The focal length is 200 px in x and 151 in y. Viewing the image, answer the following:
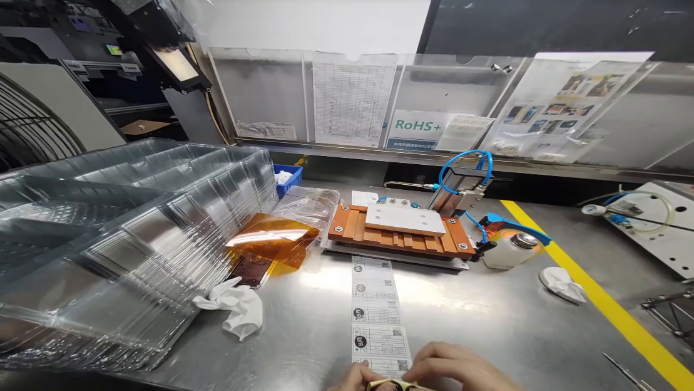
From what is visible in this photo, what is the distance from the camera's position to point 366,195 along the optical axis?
2.277 feet

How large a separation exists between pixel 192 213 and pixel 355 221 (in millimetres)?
309

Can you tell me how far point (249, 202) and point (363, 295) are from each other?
35.0 centimetres

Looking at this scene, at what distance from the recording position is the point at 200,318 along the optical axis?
323 millimetres

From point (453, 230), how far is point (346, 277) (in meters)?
0.280

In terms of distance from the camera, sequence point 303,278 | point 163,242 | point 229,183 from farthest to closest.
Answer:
1. point 303,278
2. point 229,183
3. point 163,242

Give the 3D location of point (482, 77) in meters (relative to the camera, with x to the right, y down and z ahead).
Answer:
(0.314, -0.362, 0.488)

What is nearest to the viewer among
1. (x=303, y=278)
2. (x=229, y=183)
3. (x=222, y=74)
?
(x=229, y=183)

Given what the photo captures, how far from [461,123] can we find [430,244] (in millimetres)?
436

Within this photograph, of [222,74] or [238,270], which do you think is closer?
[238,270]

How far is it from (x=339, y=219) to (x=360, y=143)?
359mm

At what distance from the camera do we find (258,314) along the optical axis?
0.325 m

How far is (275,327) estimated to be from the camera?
0.321 m

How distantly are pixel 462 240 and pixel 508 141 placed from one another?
42.1cm

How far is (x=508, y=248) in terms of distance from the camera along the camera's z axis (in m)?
0.434

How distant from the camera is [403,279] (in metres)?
0.425

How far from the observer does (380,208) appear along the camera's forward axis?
1.545 feet

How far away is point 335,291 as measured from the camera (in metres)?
0.385

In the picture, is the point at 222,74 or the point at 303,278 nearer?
the point at 303,278

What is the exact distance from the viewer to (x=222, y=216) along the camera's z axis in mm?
345

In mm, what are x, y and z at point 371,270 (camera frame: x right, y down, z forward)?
(54, 224, 435)

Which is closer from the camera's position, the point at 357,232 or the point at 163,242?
the point at 163,242

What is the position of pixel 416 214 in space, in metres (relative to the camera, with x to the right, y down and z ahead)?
(0.159, 0.058, 0.461)
